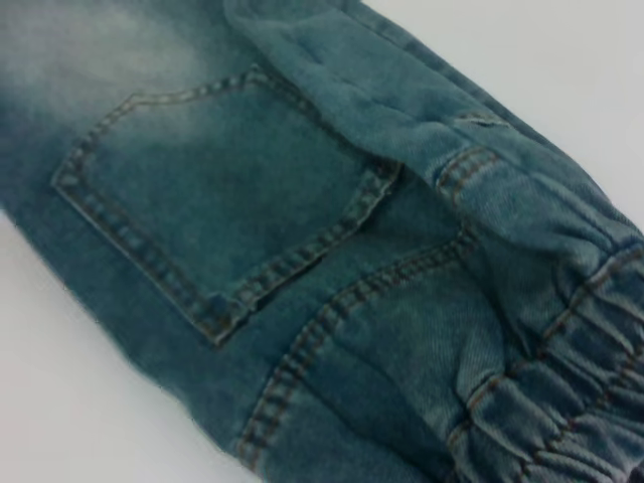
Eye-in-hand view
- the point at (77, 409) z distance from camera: 10.3 inches.
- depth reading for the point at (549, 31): 12.7 inches.
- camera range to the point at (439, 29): 13.2 inches.
